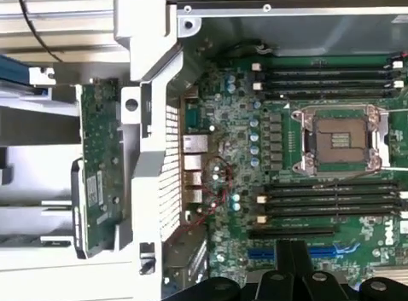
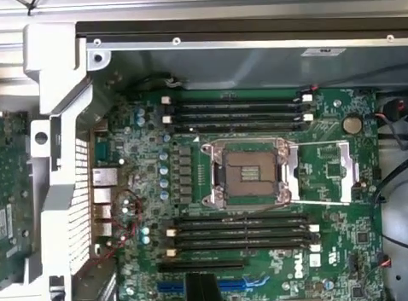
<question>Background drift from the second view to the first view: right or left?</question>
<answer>right</answer>
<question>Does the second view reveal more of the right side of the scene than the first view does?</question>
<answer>yes</answer>
